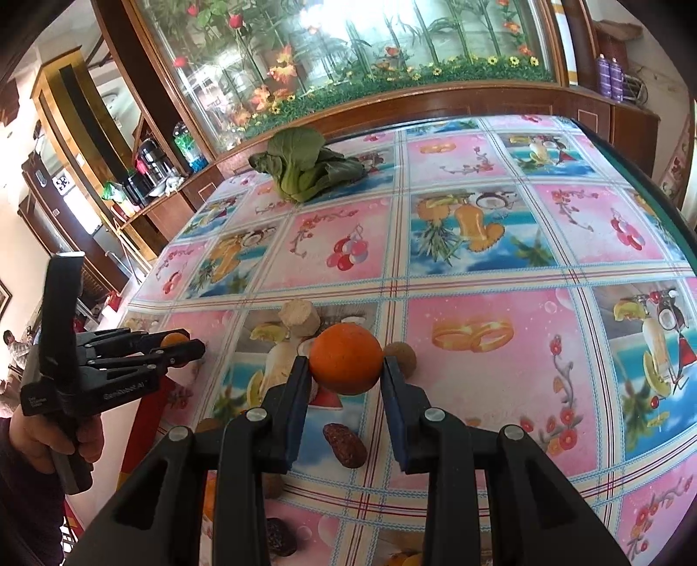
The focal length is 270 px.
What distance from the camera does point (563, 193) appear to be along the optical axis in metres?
0.197

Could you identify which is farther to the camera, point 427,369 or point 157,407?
point 157,407

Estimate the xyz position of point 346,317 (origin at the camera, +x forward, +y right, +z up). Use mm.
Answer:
(194, 1, -17)

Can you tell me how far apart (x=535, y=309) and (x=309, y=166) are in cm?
28.8

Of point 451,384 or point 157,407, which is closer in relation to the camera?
point 451,384

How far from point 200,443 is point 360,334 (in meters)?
0.075

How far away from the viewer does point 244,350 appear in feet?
0.685

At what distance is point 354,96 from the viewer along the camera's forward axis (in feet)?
2.995

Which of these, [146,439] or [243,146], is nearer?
[146,439]

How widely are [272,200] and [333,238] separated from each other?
18.9 centimetres

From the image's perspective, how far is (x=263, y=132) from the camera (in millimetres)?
1070

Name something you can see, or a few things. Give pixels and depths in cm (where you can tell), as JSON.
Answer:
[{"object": "dark date", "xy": [344, 444], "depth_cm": 12.4}, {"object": "small brown round fruit", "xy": [403, 355]}]

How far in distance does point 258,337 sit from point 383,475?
0.145m

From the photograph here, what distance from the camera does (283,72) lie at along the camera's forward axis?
0.845 meters

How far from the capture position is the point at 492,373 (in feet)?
0.433

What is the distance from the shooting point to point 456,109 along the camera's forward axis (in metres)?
0.827

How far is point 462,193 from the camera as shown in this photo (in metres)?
0.246

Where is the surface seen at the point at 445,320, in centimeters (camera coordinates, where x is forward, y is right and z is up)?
(16.5, 6.5, -1.7)
